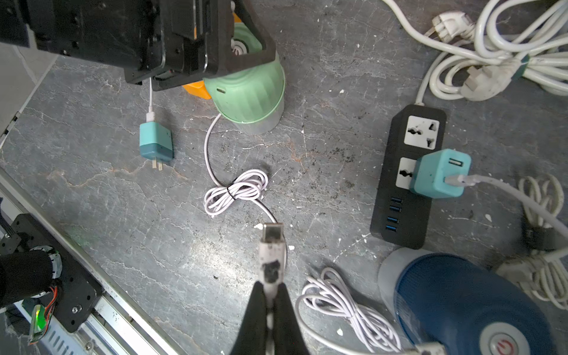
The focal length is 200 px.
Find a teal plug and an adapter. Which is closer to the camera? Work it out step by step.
Teal plug: at (446, 163), depth ≈ 18.6 cm
Adapter: at (401, 212), depth ≈ 22.8 cm
Compare the depths: 18.6 < 22.8
Answer: teal plug
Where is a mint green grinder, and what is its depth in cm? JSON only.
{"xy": [247, 93], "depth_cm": 18.9}
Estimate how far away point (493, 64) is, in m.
0.224
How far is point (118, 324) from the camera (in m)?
0.289
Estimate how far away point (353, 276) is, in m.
0.255
